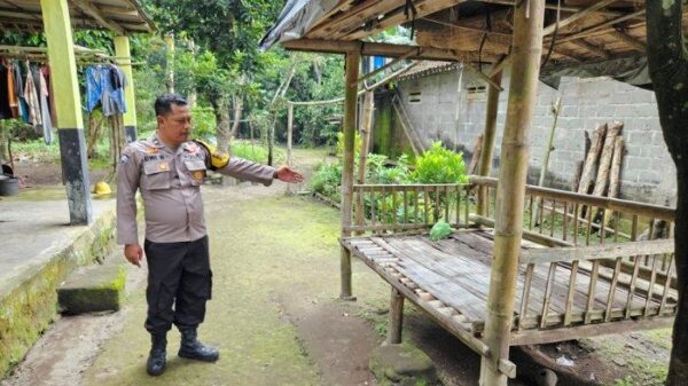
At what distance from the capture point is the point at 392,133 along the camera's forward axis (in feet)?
46.3

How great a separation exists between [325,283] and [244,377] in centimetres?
208

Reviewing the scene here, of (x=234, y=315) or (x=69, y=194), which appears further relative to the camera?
(x=69, y=194)

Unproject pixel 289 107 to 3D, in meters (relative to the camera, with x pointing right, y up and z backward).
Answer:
(-1.18, 1.87, -9.81)

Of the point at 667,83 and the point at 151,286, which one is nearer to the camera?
the point at 667,83

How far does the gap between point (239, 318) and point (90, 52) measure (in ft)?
14.3

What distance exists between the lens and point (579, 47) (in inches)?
171

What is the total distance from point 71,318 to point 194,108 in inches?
341

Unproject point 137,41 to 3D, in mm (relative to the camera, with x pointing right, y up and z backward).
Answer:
(-4716, 3449, -10297)

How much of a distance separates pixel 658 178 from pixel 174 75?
32.9 feet

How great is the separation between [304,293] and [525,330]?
2.69m

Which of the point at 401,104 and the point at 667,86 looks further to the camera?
the point at 401,104

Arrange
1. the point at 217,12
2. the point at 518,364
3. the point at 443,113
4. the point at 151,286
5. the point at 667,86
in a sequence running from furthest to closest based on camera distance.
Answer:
the point at 443,113
the point at 217,12
the point at 518,364
the point at 151,286
the point at 667,86

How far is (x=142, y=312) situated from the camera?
13.9 ft

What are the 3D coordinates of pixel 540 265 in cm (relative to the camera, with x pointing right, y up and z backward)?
(173, -64, -398)

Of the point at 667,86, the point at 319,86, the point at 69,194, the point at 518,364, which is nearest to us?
the point at 667,86

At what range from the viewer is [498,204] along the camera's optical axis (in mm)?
2441

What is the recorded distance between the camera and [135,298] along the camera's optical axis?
15.0 ft

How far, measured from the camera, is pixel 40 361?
3.31 metres

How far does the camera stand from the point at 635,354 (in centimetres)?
384

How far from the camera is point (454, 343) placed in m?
3.98

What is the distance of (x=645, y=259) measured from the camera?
14.2 ft

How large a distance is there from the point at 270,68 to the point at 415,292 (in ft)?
31.0
